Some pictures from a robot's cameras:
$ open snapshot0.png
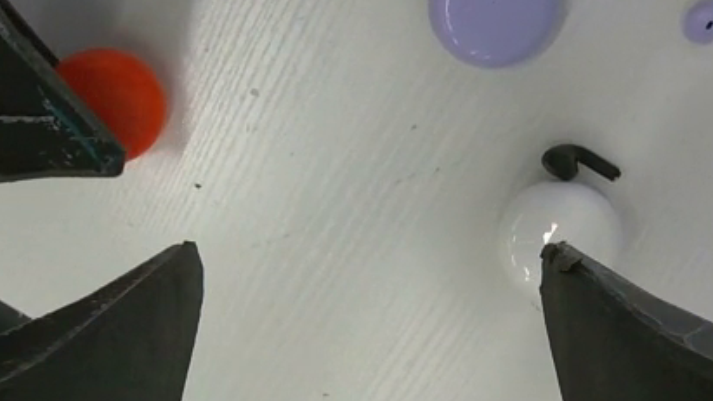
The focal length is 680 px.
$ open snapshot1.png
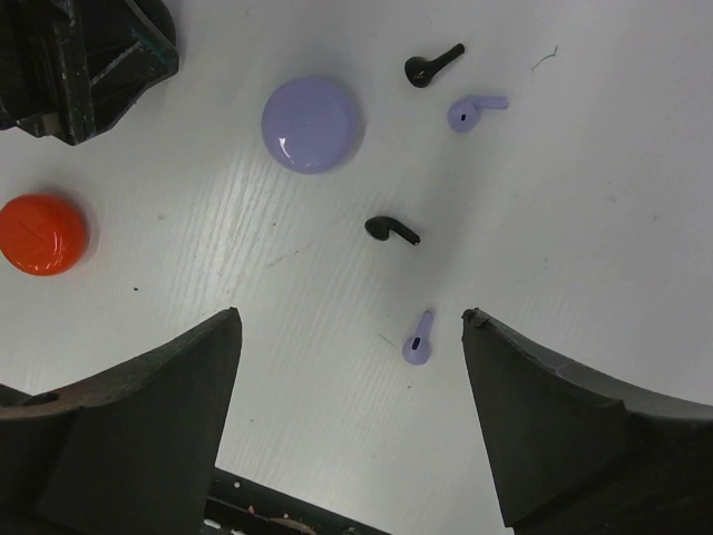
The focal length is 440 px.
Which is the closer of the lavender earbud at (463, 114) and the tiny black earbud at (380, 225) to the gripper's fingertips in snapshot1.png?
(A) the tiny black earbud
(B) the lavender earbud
A
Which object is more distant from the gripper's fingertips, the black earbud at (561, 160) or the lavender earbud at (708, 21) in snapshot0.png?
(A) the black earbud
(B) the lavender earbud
B
